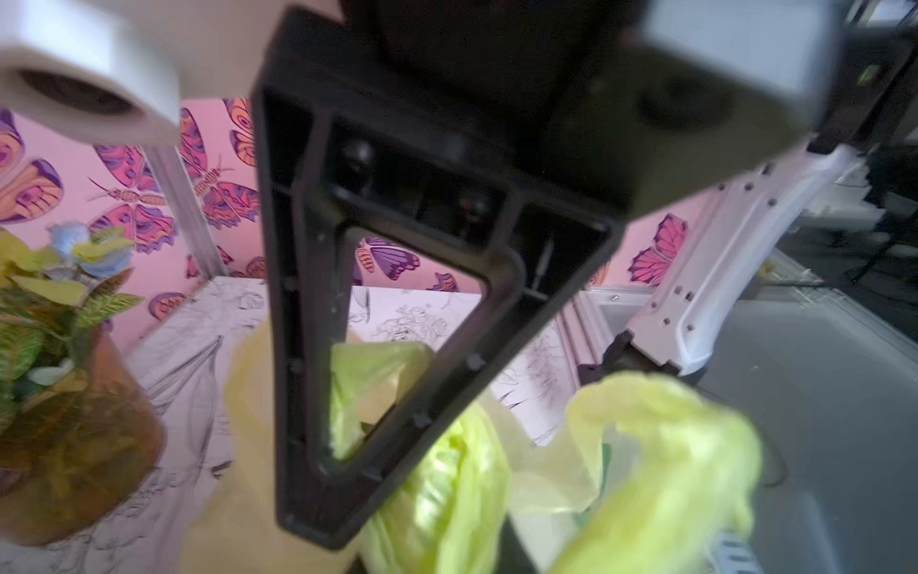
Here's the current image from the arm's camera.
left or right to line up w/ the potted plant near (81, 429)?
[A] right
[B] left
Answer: [B] left
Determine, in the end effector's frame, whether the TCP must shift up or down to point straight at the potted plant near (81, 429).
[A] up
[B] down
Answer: [B] down
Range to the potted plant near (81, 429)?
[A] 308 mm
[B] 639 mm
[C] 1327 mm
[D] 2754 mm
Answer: [A] 308 mm
